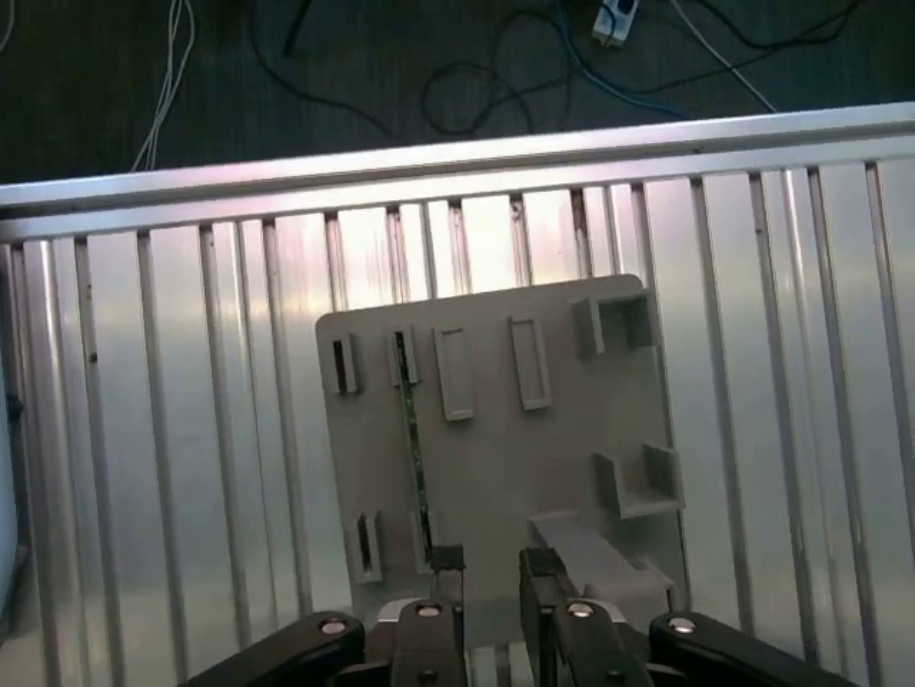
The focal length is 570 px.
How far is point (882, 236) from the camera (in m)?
0.373
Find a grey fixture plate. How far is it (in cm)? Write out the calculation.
Position in the image: (535, 379)
Edges: (338, 488), (668, 444)
Span in the image = sqrt((668 - 338)^2 + (488 - 444)^2) = 333 px
Actual span: about 20.6 cm
Distance = focal length * actual span / span in the image = 570 * 20.6 / 333 = 35.3 cm
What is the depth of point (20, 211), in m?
0.355
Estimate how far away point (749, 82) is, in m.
1.227
